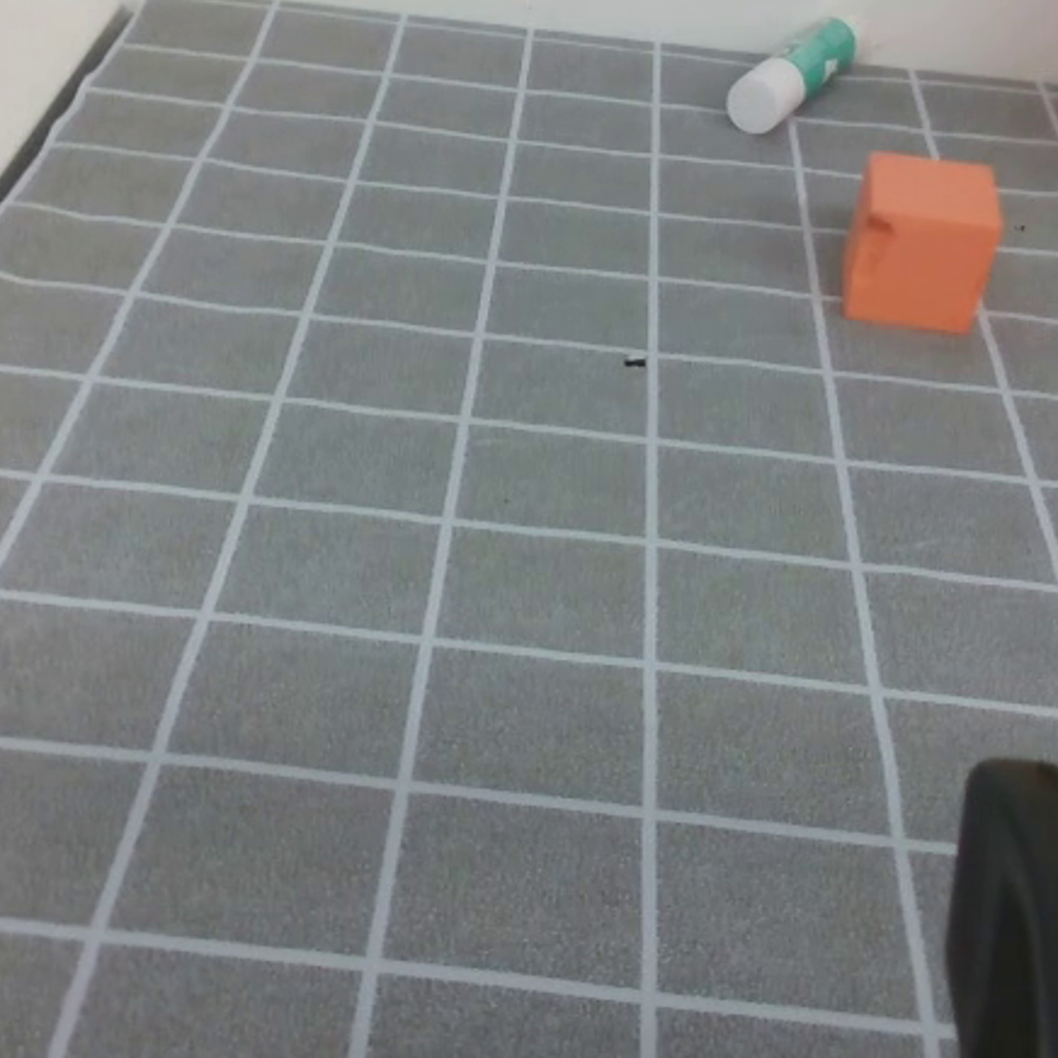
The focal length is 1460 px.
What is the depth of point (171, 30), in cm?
54.2
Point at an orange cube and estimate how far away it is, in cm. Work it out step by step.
Pixel: (925, 239)
Edges: (911, 327), (935, 161)
Apparent size = sqrt((935 - 911)^2 + (327 - 161)^2) = 168 px
Real size: about 4.8 cm
Depth = focal length * real size / apparent size = 1460 * 4.8 / 168 = 41.7 cm
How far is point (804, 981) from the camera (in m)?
0.26
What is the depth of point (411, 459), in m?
0.37
